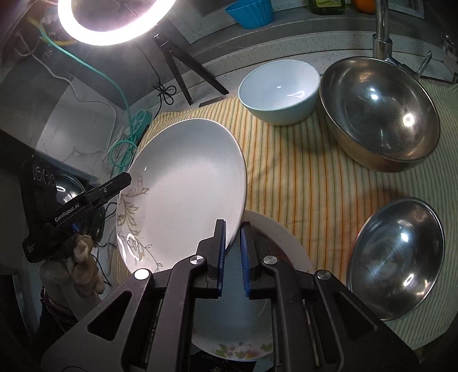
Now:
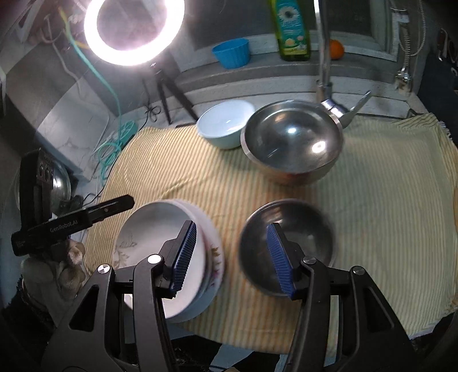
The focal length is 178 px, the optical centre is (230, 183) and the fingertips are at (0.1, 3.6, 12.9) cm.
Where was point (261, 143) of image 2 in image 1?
[344, 115]
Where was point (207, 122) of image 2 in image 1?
[250, 91]
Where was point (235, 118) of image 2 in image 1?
[286, 83]
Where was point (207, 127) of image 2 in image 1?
[253, 97]
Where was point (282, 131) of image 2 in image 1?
[365, 97]
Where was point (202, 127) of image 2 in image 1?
[245, 98]
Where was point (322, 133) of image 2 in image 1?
[408, 99]
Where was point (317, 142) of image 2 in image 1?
[406, 110]
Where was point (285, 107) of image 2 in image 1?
[360, 65]
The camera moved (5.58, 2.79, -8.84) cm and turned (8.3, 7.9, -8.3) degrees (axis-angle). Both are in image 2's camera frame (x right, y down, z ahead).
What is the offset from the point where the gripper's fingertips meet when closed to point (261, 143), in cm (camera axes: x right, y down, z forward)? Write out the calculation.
In image 1: (344, 115)
Lens distortion: too large to triangulate
Depth by eye: about 25.7 cm
Right of the camera: about 4.6 cm
Down from the camera: about -5.9 cm
Offset = (right, down, depth) - fingertips = (4.6, -5.9, 25.7) - (0.1, 3.6, 12.9) = (4.5, -9.5, 12.8) cm
Would closing now pinch that exact spot? no
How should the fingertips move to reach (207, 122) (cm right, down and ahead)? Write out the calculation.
In image 1: (250, 91)
Lens distortion: too large to triangulate
Depth by eye: about 32.0 cm
Right of the camera: about -4.4 cm
Down from the camera: about -11.6 cm
Offset = (right, down, depth) - fingertips = (-4.4, -11.6, 32.0) - (0.1, 3.6, 12.9) = (-4.5, -15.2, 19.1) cm
Would closing now pinch that exact spot? no
